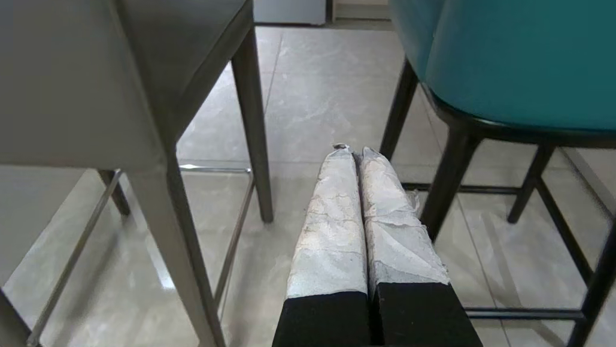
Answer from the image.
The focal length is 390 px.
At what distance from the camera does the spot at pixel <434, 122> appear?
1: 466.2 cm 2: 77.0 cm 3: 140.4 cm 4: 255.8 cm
3
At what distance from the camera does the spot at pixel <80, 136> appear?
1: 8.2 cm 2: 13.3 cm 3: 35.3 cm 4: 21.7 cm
3
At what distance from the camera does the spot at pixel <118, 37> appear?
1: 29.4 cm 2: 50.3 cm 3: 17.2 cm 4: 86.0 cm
1
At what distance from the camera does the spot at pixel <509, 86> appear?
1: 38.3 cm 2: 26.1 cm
1
